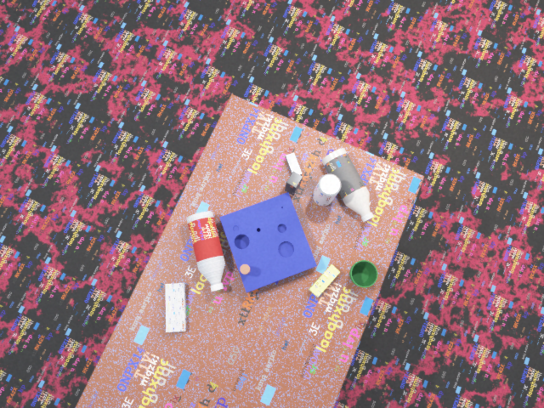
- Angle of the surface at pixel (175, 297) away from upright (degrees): 90 deg
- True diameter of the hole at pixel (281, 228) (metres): 0.022 m
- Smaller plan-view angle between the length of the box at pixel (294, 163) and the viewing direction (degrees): 23 deg
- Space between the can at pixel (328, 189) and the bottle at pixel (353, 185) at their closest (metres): 0.008 m
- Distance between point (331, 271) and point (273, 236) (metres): 0.168 m
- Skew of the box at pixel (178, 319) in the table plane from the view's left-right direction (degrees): 87 deg
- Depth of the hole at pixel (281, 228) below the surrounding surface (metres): 0.012 m
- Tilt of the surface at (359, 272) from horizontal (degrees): 0 deg
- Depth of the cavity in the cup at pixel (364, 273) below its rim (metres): 0.052 m
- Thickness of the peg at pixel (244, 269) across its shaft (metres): 0.023 m
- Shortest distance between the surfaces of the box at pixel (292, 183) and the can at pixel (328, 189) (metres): 0.039 m
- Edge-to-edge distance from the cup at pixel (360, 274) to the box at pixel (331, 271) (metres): 0.022 m
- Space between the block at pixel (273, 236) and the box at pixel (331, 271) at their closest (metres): 0.025 m
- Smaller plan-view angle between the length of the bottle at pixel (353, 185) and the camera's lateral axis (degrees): 63 deg
